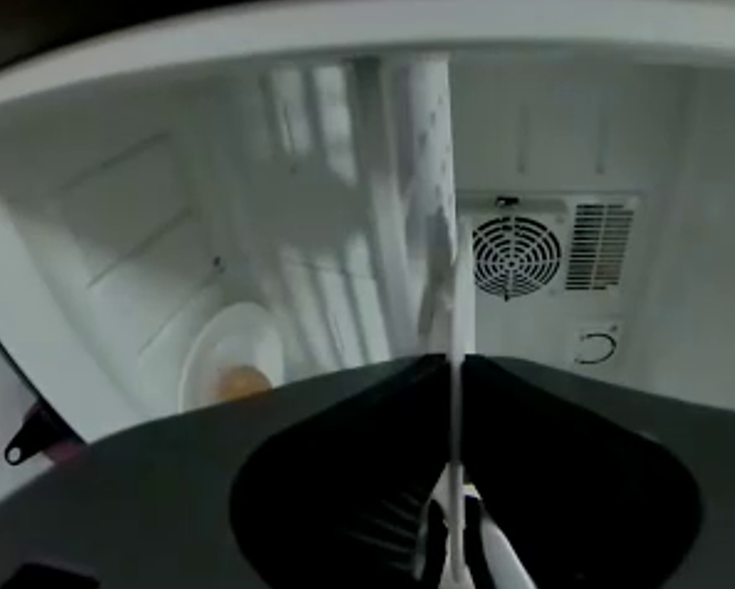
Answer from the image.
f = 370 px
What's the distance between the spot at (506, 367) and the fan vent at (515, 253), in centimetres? Roughly 19.5 cm
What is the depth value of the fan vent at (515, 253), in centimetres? Roughly 27.1 cm
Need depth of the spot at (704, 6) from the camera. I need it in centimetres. Roughly 2.1 cm
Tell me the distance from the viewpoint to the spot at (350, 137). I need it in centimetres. Roughly 25.5 cm
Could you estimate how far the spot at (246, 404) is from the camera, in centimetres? Roughly 8.8 cm
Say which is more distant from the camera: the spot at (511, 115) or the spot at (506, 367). The spot at (511, 115)
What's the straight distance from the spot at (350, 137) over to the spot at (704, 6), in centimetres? Roughly 25.3 cm
